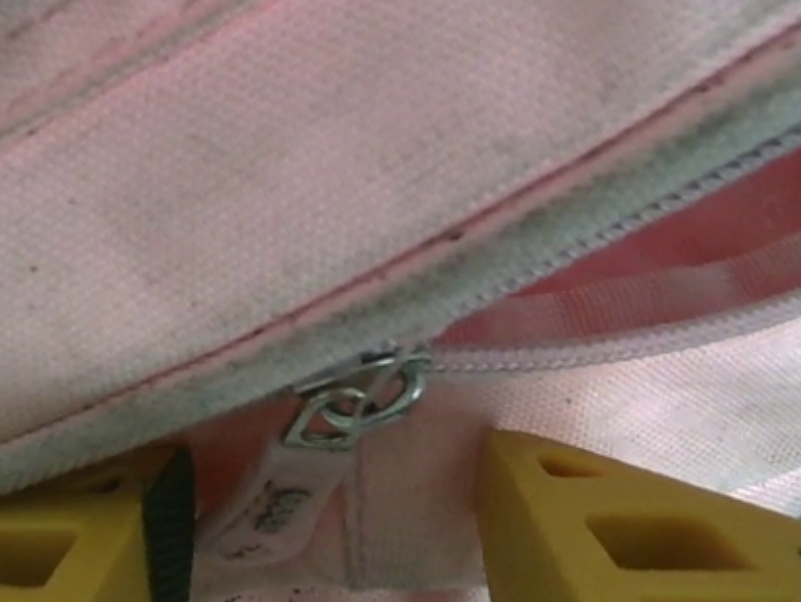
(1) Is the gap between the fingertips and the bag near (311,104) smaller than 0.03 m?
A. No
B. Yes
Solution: A
